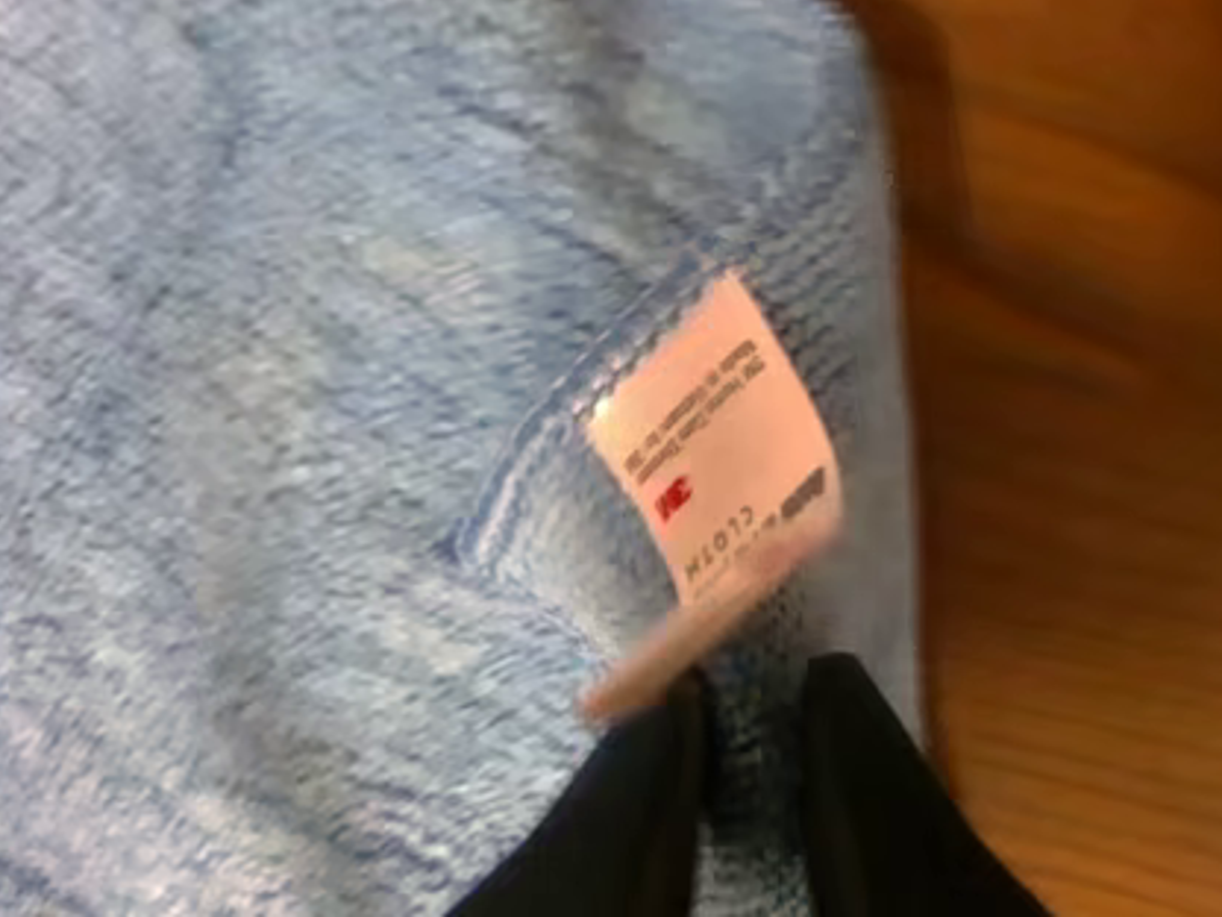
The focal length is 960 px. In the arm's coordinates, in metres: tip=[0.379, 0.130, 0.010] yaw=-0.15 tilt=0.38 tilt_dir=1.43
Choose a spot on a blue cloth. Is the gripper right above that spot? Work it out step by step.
Blue cloth: pixel (312, 139)
Where the gripper would land: (750, 734)
Error right in the picture ≈ -0.051 m
Error up in the picture ≈ 0.062 m
Picture right, in the arm's axes = (cos(yaw), sin(yaw)) = (cos(-0.15), sin(-0.15)) = (0.989, -0.149)
Picture up, in the arm's axes = (-sin(yaw), cos(yaw)) = (0.149, 0.989)
Move = error right × picture right + error up × picture up = -0.051 × (0.989, -0.149) + 0.062 × (0.149, 0.989) = (-0.041, 0.069) m
Target = tip + move = (0.379, 0.130) + (-0.041, 0.069) = (0.338, 0.199) m
Length of the move = √((-0.041)² + 0.069²) = 0.080 m
Lined up (within 0.02 m)? 0.080 ≥ 0.02, so no
